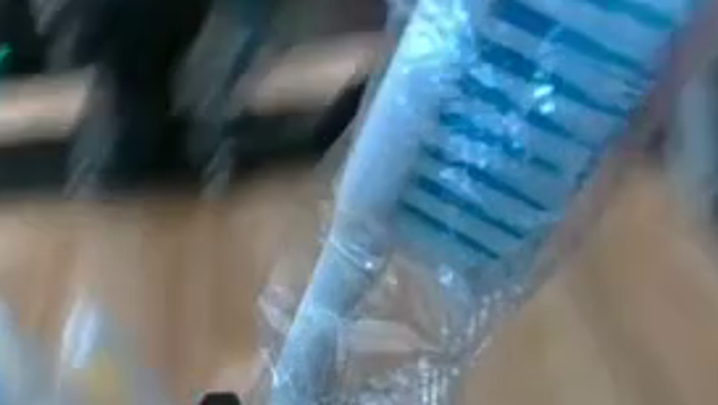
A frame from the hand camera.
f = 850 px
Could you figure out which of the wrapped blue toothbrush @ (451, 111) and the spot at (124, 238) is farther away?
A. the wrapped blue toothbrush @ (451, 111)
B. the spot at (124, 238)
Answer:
B.
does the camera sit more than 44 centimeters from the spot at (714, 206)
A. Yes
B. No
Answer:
A.
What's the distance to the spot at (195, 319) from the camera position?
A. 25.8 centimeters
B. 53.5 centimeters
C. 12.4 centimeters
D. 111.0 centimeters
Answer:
B.
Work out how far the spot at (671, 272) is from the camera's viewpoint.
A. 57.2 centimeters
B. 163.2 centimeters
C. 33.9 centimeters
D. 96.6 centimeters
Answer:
A.
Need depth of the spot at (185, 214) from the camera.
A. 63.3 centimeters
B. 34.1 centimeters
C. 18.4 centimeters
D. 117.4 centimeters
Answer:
A.
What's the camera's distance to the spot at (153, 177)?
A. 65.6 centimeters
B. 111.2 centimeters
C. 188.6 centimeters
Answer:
A.
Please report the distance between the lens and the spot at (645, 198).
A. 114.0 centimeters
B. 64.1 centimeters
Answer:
B.
